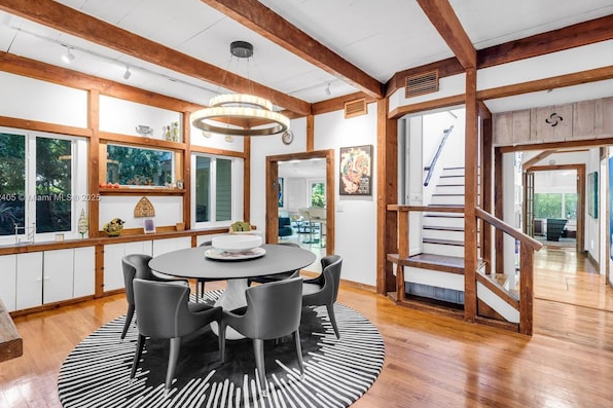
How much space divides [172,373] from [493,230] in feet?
14.6

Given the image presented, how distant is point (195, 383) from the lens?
231 cm

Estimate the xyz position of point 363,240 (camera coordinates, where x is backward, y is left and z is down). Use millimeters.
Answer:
(-4892, -833, 539)

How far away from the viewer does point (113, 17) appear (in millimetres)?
2825

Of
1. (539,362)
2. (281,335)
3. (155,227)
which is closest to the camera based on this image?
(281,335)

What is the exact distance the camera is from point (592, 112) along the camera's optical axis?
409cm

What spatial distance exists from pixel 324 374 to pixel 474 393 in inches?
40.4

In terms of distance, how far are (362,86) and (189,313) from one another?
3.25 m

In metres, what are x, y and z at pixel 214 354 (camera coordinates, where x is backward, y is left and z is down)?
(-2.73, 0.76, 1.23)

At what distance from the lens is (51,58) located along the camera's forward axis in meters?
3.67

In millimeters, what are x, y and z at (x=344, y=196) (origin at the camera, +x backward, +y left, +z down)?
(-5097, -572, -113)

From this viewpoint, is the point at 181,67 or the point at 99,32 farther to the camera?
the point at 181,67

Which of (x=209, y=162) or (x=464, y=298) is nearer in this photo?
(x=464, y=298)

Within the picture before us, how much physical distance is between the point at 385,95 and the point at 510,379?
3470mm

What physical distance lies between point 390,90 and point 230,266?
3105 millimetres

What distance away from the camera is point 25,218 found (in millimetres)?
3856

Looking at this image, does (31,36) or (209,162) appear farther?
(209,162)

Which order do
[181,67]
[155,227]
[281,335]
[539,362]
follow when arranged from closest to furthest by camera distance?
[281,335] → [539,362] → [181,67] → [155,227]

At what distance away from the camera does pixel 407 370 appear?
2584mm

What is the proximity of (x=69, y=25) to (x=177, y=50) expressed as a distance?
3.29ft

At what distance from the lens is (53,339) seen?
3021mm

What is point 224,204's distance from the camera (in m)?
6.11

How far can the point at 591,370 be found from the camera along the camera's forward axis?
2636mm
